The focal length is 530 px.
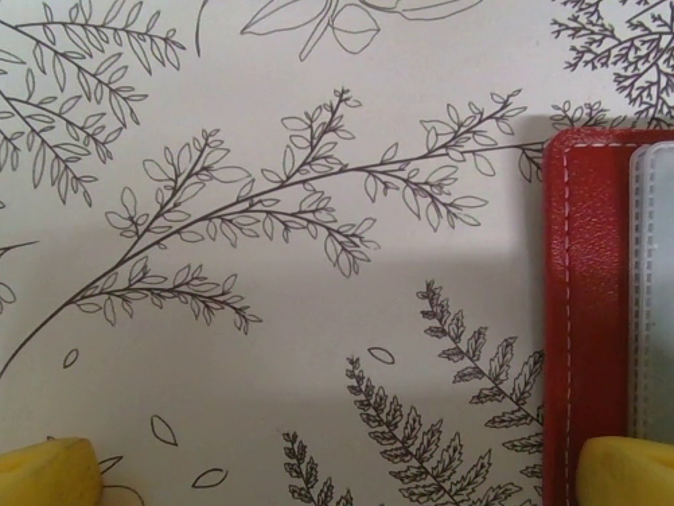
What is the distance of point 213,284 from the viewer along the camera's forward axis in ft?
0.324

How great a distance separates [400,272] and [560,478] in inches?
1.85

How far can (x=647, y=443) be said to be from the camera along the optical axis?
85 mm

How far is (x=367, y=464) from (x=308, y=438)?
0.012 meters

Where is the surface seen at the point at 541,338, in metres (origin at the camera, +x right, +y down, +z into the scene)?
(0.038, 0.016, 0.096)

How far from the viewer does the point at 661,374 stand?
8.9 cm

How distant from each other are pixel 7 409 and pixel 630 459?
0.360 feet

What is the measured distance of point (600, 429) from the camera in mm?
92

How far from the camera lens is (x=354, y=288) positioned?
98 mm

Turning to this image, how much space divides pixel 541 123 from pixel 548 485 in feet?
0.221

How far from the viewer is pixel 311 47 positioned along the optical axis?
0.102 metres

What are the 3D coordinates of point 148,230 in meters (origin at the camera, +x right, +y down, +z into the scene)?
(-0.036, -0.004, 0.100)

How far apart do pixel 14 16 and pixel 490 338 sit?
0.111 meters

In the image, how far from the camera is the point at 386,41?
0.102 meters

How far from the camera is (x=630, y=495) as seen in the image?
0.263ft

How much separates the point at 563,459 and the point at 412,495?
0.028 meters

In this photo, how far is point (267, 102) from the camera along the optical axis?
10.1 cm

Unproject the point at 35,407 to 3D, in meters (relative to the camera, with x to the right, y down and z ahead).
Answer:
(-0.056, 0.029, 0.098)
